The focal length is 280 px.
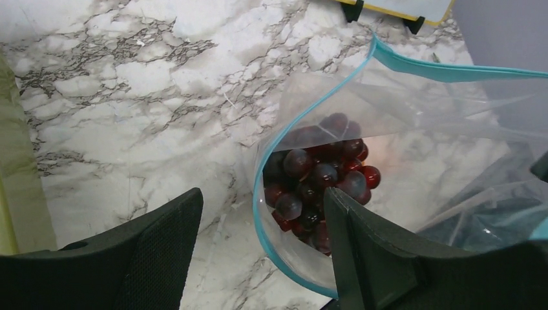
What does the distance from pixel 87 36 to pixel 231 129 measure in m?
0.187

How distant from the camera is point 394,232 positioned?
3.36 inches

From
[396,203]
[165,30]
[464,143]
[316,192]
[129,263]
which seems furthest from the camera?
[464,143]

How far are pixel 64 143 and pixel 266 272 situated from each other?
26.6 centimetres

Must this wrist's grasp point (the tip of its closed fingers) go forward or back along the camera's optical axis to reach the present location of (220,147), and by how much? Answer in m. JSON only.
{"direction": "forward", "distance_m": 0.198}

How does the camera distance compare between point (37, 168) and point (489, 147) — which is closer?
point (37, 168)

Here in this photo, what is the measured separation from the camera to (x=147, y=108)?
31.9 cm

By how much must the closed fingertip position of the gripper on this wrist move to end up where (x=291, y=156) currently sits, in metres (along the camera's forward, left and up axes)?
(0.073, -0.019, 0.020)

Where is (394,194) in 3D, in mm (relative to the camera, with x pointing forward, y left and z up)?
(458, -194, -59)

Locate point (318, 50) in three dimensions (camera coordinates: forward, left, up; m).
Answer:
(0.436, -0.065, 0.169)

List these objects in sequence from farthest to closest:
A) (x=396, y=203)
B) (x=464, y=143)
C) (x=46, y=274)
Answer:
1. (x=464, y=143)
2. (x=396, y=203)
3. (x=46, y=274)

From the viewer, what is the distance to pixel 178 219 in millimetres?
109

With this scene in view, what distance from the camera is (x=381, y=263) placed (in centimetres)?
7.1

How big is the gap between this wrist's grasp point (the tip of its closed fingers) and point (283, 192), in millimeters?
77

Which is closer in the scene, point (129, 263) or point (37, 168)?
point (129, 263)

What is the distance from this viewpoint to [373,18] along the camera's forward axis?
1.638 feet

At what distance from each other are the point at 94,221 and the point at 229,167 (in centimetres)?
15.3

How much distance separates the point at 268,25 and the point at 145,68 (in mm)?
184

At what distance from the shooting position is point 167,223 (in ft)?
0.323

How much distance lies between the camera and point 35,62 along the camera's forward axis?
28.0 cm

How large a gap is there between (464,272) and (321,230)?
16.8 cm

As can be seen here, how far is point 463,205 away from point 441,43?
333 mm

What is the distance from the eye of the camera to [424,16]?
509mm

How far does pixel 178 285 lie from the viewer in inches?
4.35

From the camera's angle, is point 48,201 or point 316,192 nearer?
point 316,192

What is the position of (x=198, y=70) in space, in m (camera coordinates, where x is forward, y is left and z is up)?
(0.350, 0.098, 0.110)

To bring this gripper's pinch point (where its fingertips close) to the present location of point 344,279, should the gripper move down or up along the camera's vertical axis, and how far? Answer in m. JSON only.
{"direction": "down", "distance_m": 0.028}
